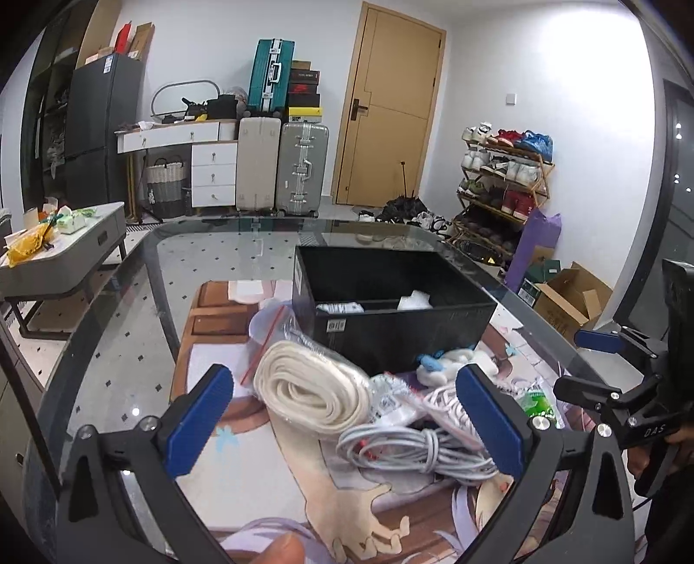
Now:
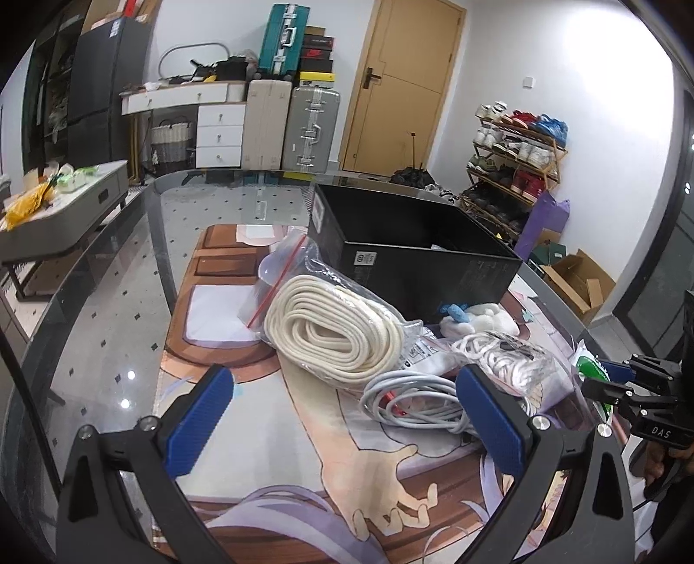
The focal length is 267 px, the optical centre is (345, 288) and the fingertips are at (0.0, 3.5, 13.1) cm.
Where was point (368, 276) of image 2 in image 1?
[341, 339]
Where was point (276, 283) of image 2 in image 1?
[264, 343]
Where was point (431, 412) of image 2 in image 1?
[402, 455]
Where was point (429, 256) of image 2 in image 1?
[398, 316]
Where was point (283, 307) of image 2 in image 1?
[268, 370]
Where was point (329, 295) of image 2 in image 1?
[305, 361]
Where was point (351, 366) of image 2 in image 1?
[327, 421]
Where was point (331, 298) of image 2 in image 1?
[306, 363]
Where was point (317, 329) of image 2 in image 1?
[297, 389]
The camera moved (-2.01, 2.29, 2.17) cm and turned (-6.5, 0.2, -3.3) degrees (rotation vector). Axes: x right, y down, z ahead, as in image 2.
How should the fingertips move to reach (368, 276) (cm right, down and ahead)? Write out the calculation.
In image 1: (341, 339)
Lens distortion: small
With the camera's turn undone = (341, 339) rotated by (6.5, -0.2, 3.3) degrees = (338, 308)
Shift in y = 308 - 276 = 32 px
Pixels from centre = 308 - 288 = 20 px
Depth = (focal length * move down - pixels from centre * move ahead) / shift = (267 * 2.29 - 20 * 2.17) / 32 = (611.43 - 43.4) / 32 = 568.03 / 32 = 17.8 cm
Right of the camera = (x - centre x) * depth / focal length = (368 - 345) * 17.8 / 267 = 1.5 cm
Down from the camera = (y - centre y) * depth / focal length = (276 - 288) * 17.8 / 267 = -0.8 cm
From the fingertips = (right, down, depth) - fingertips = (1.5, -0.8, 17.8) - (0.0, 3.5, 13.1) = (1.5, -4.3, 4.7) cm
Between the fingers? no
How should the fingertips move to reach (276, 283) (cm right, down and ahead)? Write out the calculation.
In image 1: (264, 343)
Lens distortion: too large to triangulate
Estimated depth: about 17.9 cm
Right of the camera = (x - centre x) * depth / focal length = (276 - 345) * 17.9 / 267 = -4.6 cm
Down from the camera = (y - centre y) * depth / focal length = (283 - 288) * 17.9 / 267 = -0.3 cm
From the fingertips = (right, down, depth) - fingertips = (-4.6, -0.3, 17.9) - (0.0, 3.5, 13.1) = (-4.6, -3.8, 4.8) cm
Between the fingers? no
